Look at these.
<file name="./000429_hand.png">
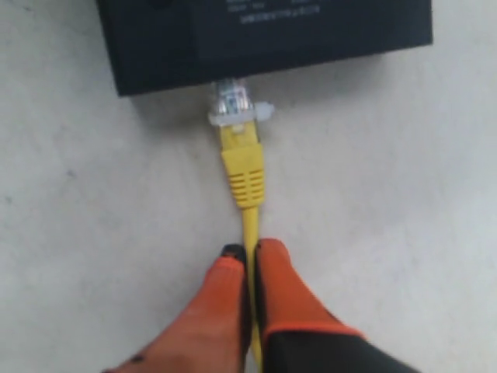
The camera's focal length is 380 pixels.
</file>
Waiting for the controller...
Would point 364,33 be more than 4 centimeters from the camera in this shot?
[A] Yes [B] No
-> A
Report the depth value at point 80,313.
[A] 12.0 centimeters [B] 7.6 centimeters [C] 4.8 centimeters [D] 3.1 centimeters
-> A
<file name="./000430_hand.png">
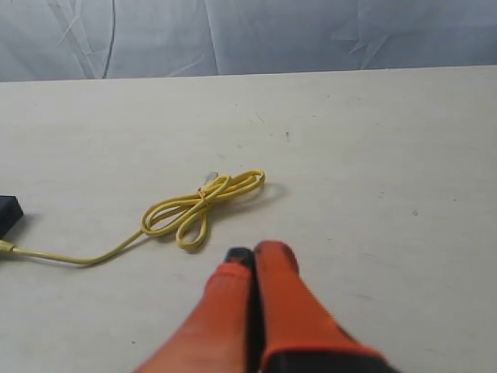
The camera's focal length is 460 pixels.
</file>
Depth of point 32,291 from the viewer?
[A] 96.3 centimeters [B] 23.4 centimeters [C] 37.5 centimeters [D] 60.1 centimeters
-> C
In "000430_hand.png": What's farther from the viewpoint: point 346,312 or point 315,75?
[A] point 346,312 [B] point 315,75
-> B
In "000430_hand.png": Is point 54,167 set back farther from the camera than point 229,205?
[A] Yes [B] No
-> A
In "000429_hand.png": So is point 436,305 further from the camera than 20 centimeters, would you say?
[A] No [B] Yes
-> A
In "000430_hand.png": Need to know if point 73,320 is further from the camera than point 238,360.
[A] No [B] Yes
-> B
